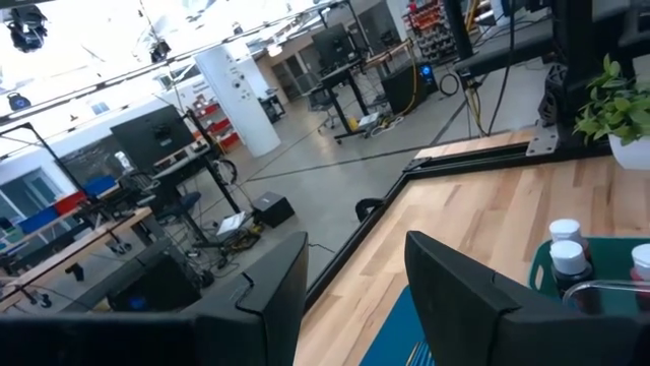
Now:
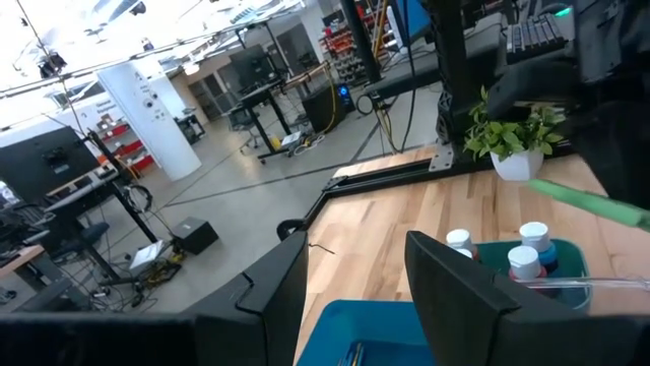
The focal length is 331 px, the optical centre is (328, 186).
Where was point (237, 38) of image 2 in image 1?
[319, 18]
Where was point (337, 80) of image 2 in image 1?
[420, 59]
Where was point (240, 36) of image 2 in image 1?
[322, 15]
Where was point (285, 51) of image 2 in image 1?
[366, 29]
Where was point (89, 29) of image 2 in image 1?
[190, 16]
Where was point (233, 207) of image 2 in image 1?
[308, 185]
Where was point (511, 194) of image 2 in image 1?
[633, 185]
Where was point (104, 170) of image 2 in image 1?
[197, 145]
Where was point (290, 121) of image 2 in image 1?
[369, 102]
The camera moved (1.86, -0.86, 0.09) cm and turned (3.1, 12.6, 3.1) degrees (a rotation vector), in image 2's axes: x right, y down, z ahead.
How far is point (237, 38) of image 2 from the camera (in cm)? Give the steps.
Same point in image 1: (319, 18)
Lens distortion: small
With the camera's turn undone = (319, 18) rotated by (-3.1, -12.6, -3.1) degrees = (237, 38)
Parallax in x = 237 - 237 = 0 px, too small to triangulate
Depth ≈ 563.6 cm
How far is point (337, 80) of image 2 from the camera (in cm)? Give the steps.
Same point in image 1: (420, 59)
Lens distortion: small
With the camera's turn undone = (420, 59) rotated by (-3.1, -12.6, -3.1) degrees = (338, 80)
Parallax in x = 338 - 337 = 1 px, too small to triangulate
Depth ≈ 558.2 cm
